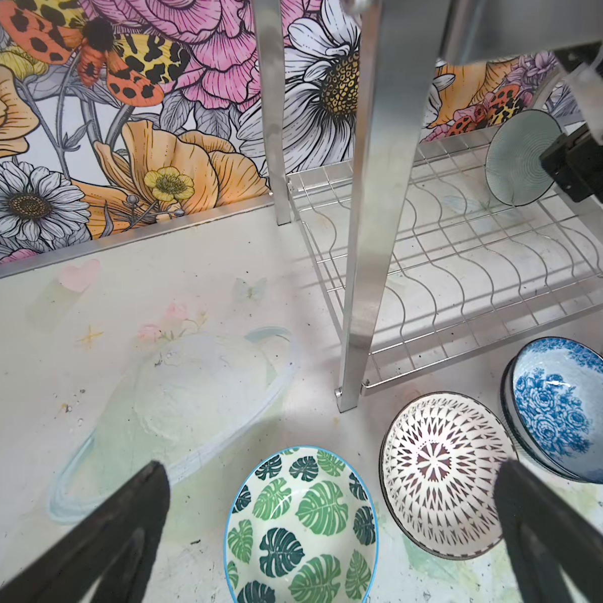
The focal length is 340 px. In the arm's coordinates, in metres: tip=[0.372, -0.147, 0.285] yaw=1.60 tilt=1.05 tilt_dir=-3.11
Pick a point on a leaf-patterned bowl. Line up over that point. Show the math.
Leaf-patterned bowl: at (302, 526)
Spot straight below the gripper: (331, 516)
Offset right in the image ≈ -0.026 m
Offset up in the image ≈ -0.008 m
Image right, in the arm's axes = (cos(yaw), sin(yaw)) = (cos(1.60), sin(1.60)) = (-0.029, 1.000)
Image up, in the arm's axes = (-sin(yaw), cos(yaw)) = (-1.000, -0.029)
Move = offset right × image right + offset up × image up = -0.026 × (-0.029, 1.000) + (-0.008) × (-1.000, -0.029) = (0.009, -0.026) m
Goal = tip + move = (0.372, -0.147) + (0.009, -0.026) = (0.381, -0.173) m
Length of the move = √(0.009² + (-0.026)²) = 0.028 m
Lined up to begin with (within 0.02 m)? 0.028 ≥ 0.02, so no
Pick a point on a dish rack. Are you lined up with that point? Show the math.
Dish rack: at (465, 272)
Spot straight below the gripper: (331, 516)
Offset right in the image ≈ 0.184 m
Offset up in the image ≈ 0.262 m
Image right, in the arm's axes = (cos(yaw), sin(yaw)) = (cos(1.60), sin(1.60)) = (-0.029, 1.000)
Image up, in the arm's axes = (-sin(yaw), cos(yaw)) = (-1.000, -0.029)
Move = offset right × image right + offset up × image up = 0.184 × (-0.029, 1.000) + 0.262 × (-1.000, -0.029) = (-0.267, 0.176) m
Goal = tip + move = (0.372, -0.147) + (-0.267, 0.176) = (0.105, 0.029) m
Length of the move = √((-0.267)² + 0.176²) = 0.320 m
Lined up (within 0.02 m)? 0.320 ≥ 0.02, so no
